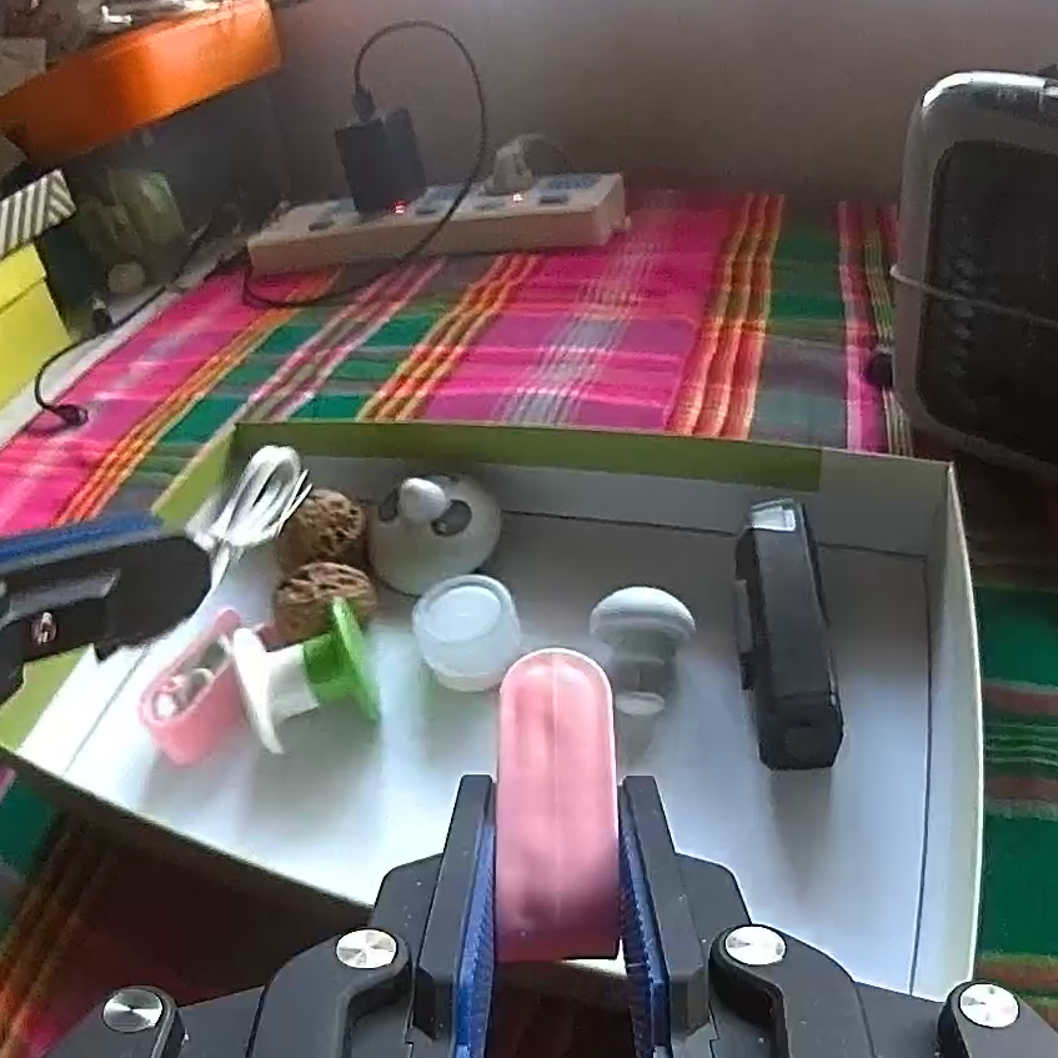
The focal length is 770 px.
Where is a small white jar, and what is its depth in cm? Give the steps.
Position in the image: (470, 626)
Endpoints: (450, 579), (487, 689)
Size in the image = sqrt((487 - 450)^2 + (689 - 579)^2) = 116 px
Physical size: about 3.1 cm
Depth = focal length * physical size / size in the image = 770 * 3.1 / 116 = 20.6 cm
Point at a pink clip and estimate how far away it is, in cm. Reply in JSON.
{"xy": [186, 695], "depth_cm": 20.0}
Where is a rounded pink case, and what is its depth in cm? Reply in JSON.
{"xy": [555, 770], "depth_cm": 10.9}
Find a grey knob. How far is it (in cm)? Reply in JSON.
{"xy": [638, 632], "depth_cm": 18.5}
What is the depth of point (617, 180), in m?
0.425
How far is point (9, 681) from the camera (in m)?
0.098
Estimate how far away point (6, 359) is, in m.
0.429
